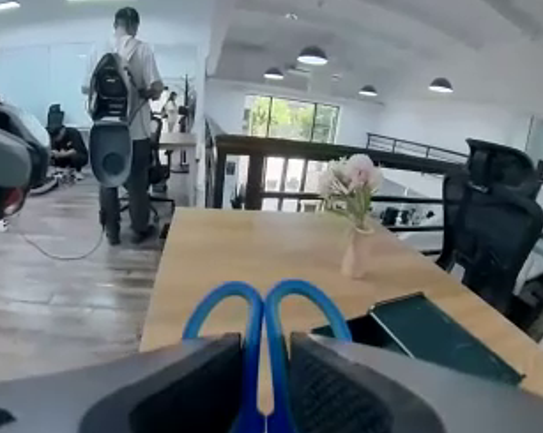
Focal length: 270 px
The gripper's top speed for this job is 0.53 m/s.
(1) Give an estimate of the distance between the office chair seen at (489, 220) and the spot at pixel (310, 262). Give it in feet. Tell me briefly.
Solution: roughly 2.4 feet
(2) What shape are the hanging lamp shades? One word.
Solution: Dome
(3) Work out how far the spot at pixel (89, 356) is from the spot at pixel (214, 221). Give it in feet. Tell me briefly.
Solution: About 3.4 feet, straight-line.
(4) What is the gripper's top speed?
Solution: The gripper's top speed is 0.53 m/s.
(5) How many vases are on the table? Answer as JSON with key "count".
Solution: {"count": 1}
(6) What's the distance to the office chair seen at (489, 220) from the camera position, in feet? Tell me briefly.
Solution: That's 2.8 feet.
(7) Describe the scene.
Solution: This is a bright indoor workspace with a wooden table holding a vase of pale pink flowers and a dark green flat item. A person wearing a backpack stands on the left with their back to the camera, and a black mesh chair is on the right. A railing and a large window are in the background.
